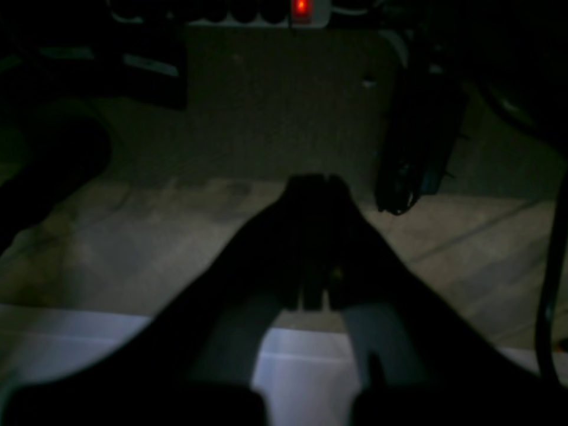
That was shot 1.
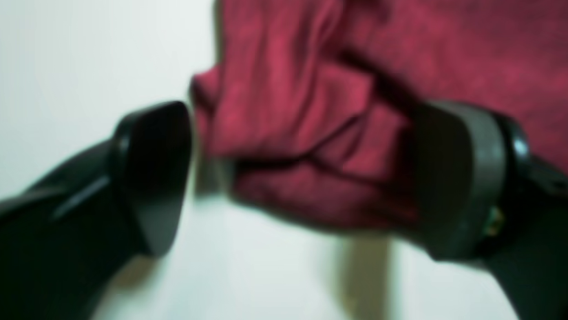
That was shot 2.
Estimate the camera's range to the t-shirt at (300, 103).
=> The z-distance from the camera to the t-shirt at (300, 103) is 0.105 m.
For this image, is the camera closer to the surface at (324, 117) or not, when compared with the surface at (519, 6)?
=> yes
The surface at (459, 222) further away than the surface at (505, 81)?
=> no
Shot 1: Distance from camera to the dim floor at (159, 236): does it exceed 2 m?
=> no
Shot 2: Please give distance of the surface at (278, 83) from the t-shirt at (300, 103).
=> The vector from the surface at (278, 83) to the t-shirt at (300, 103) has a length of 0.008 m.
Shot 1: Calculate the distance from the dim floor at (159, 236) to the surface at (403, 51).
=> The actual distance between the dim floor at (159, 236) and the surface at (403, 51) is close to 0.634 m.
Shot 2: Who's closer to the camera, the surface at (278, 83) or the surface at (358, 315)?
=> Checking the surface at (278, 83) against the surface at (358, 315), the one with less depth is the surface at (278, 83).
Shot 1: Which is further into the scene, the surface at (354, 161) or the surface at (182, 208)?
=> For the surface at (354, 161) versus the surface at (182, 208), the deeper object is the surface at (182, 208).
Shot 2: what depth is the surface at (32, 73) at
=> The estimated depth of the surface at (32, 73) from the camera is 0.129 m.
